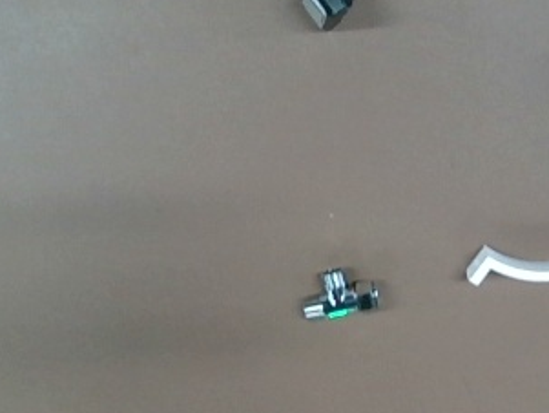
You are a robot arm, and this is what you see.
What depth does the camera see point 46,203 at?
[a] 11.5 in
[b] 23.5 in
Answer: b
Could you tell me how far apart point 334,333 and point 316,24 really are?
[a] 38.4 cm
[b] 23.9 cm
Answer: b
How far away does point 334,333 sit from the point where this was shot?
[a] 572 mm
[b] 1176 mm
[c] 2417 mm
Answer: a
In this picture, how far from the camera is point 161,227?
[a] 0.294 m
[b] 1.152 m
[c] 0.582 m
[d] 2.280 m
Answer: c
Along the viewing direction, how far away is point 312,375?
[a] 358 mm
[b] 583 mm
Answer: b
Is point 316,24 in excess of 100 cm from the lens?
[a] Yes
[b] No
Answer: b
